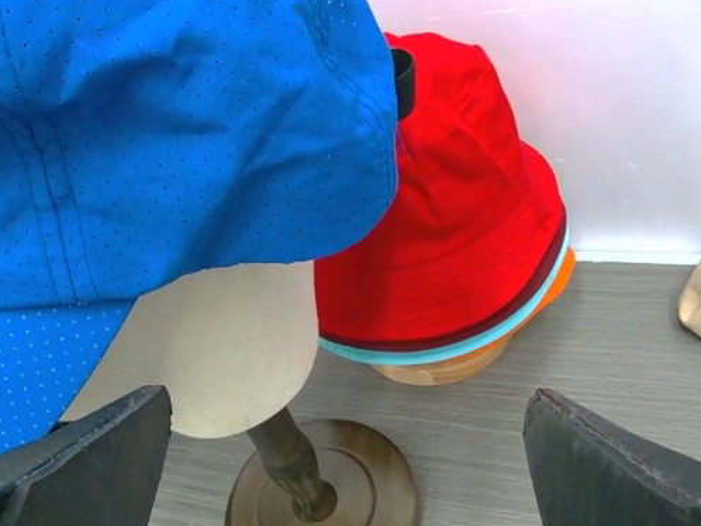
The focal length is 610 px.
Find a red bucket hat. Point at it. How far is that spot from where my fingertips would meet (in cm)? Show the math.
Where the fingertips would meet: at (341, 400), depth ≈ 14.9 cm
Red bucket hat: at (455, 208), depth ≈ 38.8 cm
Forward = object depth - fingertip depth = 38.8 - 14.9 = 23.9 cm
Right of the fingertips ≈ 6.7 cm
Down from the fingertips ≈ -9.3 cm
Straight-line distance = √(forward² + right² + down²) = √(23.9² + 6.7² + (-9.3)²) = 26.5 cm
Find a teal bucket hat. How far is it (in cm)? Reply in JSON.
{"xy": [386, 353], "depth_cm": 44.2}
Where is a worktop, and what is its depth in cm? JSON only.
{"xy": [638, 348], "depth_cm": 51.8}
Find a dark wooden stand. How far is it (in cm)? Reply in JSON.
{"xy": [321, 522], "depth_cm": 45.0}
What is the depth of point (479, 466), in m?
0.480
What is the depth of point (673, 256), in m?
0.574
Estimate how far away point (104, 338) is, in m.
0.181
